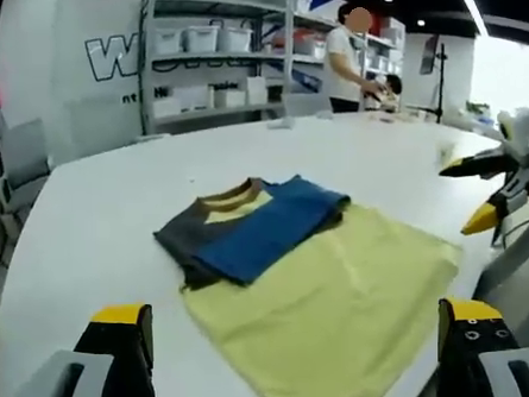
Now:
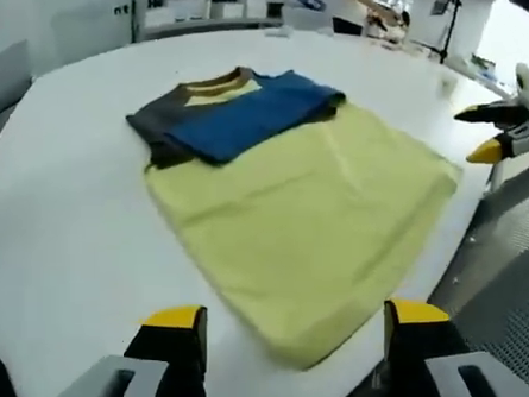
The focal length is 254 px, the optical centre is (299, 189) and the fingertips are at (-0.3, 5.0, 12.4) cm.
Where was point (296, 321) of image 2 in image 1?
out of view
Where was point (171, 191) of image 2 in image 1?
[207, 310]
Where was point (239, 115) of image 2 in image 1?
[256, 233]
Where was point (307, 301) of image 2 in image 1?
[328, 393]
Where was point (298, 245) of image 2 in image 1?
[318, 351]
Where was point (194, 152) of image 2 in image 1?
[222, 275]
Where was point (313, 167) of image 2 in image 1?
[324, 280]
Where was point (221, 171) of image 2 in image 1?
[247, 291]
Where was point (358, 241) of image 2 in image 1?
[367, 341]
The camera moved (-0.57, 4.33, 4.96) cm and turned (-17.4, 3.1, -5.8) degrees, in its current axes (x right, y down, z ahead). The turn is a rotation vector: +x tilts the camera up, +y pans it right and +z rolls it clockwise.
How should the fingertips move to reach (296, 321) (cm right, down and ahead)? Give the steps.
Match in image 1: out of view, so can't triangulate
Estimated depth ~ 15.0 cm
Right of the camera ~ -0.2 cm
Down from the camera ~ 8.6 cm
Offset = (right, down, depth) - fingertips = (-0.2, 8.6, 15.0) - (-0.3, 5.0, 12.4) = (0.1, 3.6, 2.6) cm
Would closing now pinch that exact spot? no
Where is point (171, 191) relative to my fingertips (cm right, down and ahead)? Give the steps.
Match in image 1: (207, 310)
Lens distortion: too large to triangulate
Estimated depth ~ 21.5 cm
Right of the camera ~ -11.9 cm
Down from the camera ~ 0.2 cm
Offset = (right, down, depth) - fingertips = (-11.9, 0.2, 21.5) - (-0.3, 5.0, 12.4) = (-11.6, -4.8, 9.1) cm
Would closing now pinch that exact spot? no
